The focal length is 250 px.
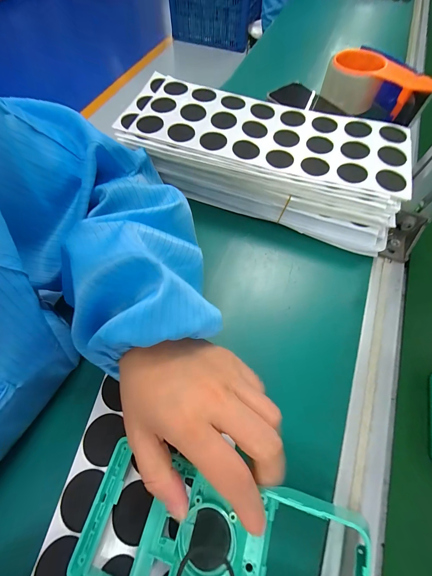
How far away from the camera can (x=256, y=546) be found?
6.87 inches

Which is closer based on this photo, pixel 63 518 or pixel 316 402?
pixel 63 518

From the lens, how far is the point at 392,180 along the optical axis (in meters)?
0.249

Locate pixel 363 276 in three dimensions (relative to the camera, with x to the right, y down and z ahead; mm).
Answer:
(167, -14, 280)

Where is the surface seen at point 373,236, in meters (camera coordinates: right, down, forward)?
(0.171, -0.056, 0.267)

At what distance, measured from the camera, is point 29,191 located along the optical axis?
0.179m

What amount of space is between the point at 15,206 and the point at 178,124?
194mm

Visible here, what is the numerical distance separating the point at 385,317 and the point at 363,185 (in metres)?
0.138

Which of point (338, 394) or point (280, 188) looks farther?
point (280, 188)

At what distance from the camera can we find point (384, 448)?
0.214m

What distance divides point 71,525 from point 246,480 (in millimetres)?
136

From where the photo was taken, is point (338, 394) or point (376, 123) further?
point (376, 123)

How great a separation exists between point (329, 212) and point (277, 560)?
0.985ft

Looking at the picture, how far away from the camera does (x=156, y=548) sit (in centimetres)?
15.6

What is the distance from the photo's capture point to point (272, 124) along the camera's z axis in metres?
0.294

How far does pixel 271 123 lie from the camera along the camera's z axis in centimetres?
29.4

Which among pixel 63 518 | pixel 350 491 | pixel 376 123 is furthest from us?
pixel 376 123

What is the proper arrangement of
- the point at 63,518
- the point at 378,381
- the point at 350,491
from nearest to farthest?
the point at 63,518 → the point at 350,491 → the point at 378,381

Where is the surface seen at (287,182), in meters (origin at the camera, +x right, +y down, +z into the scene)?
(0.075, -0.110, 0.255)

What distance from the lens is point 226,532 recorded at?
16.5 cm

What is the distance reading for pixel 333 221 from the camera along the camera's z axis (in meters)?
0.271

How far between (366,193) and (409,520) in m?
0.289

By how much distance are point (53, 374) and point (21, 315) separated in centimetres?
6.7
